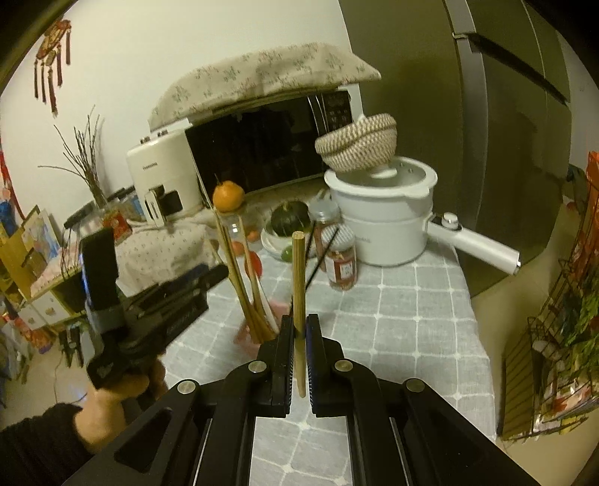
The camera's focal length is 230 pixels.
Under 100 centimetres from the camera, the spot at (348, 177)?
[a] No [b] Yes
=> b
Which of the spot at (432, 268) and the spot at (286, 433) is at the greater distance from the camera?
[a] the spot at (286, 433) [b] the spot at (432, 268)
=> b
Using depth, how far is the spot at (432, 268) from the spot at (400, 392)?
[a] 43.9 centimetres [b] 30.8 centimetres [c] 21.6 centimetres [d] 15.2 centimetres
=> a
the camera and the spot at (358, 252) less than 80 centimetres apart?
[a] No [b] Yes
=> b
